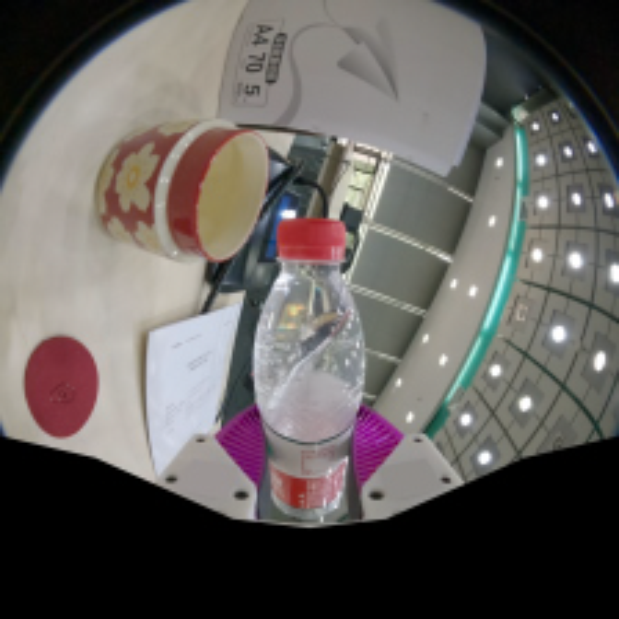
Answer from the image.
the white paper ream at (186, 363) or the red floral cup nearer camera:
red floral cup
